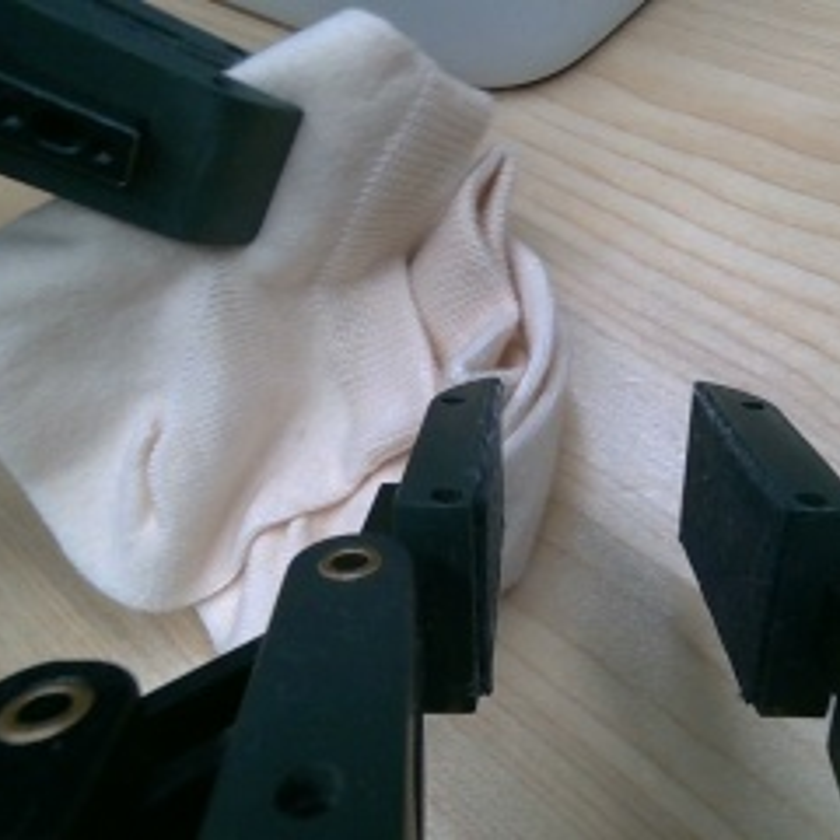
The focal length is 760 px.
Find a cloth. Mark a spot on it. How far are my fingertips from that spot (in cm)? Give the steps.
Where the fingertips would meet: at (594, 463), depth ≈ 11.2 cm
Cloth: at (194, 386), depth ≈ 11.7 cm
Ahead = object depth - fingertip depth = 11.7 - 11.2 = 0.5 cm
Right of the fingertips ≈ -6.1 cm
Down from the fingertips ≈ -1.2 cm
Straight-line distance = √(ahead² + right² + down²) = √(0.5² + (-6.1)² + (-1.2)²) = 6.2 cm
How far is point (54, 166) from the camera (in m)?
0.098
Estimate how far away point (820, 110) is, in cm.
17.3
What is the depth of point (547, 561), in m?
0.126
